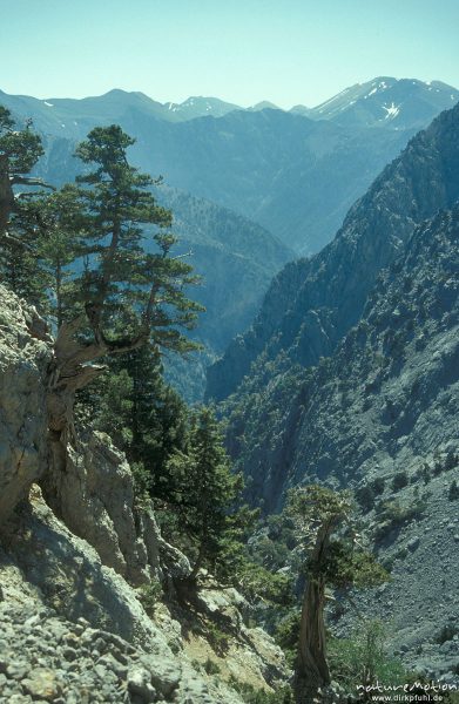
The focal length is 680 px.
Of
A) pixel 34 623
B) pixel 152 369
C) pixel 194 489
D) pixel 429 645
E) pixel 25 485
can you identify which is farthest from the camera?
pixel 429 645

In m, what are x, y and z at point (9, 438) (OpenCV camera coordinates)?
(-4.53, 1.78, 13.97)

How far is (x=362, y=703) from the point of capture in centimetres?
2194

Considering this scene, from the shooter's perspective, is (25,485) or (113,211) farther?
(113,211)

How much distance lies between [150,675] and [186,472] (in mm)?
15412

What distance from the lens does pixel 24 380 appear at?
14914 mm

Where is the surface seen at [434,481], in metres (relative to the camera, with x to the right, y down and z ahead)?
(23.32, 14.72, 76.81)

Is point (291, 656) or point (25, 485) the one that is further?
point (291, 656)

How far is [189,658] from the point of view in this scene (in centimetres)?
1830

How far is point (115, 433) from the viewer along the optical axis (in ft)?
88.8

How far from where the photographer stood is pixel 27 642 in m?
10.6

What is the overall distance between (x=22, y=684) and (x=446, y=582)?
54454 mm

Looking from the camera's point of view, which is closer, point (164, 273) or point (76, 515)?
point (76, 515)

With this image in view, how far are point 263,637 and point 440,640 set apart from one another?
2290 centimetres

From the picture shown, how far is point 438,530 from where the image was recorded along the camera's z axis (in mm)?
65875

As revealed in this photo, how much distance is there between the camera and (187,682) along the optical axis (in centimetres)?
1241

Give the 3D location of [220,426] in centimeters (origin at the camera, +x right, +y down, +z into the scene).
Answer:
(-38, 304, 2756)

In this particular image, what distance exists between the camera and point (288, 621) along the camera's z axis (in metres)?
26.2

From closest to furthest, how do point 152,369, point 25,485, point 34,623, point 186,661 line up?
point 34,623
point 25,485
point 186,661
point 152,369

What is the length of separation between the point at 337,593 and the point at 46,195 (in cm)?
4948

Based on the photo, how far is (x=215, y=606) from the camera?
27.2 meters

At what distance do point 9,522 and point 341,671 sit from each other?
1494 centimetres

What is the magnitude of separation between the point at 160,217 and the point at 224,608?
52.7ft
